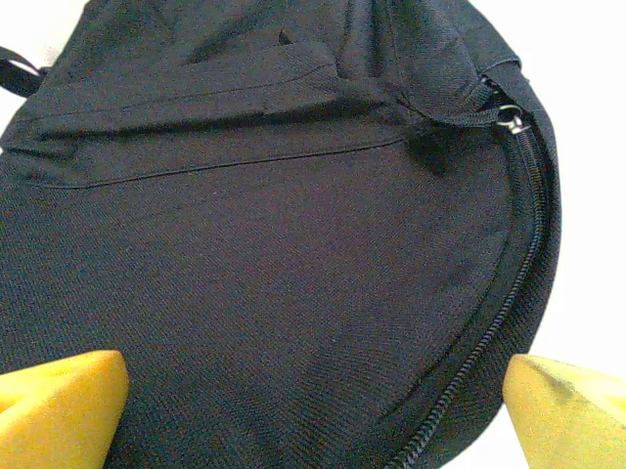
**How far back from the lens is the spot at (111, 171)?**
208 millimeters

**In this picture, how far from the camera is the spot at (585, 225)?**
193 millimeters

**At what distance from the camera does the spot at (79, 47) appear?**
254 millimeters

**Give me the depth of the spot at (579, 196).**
206 millimeters

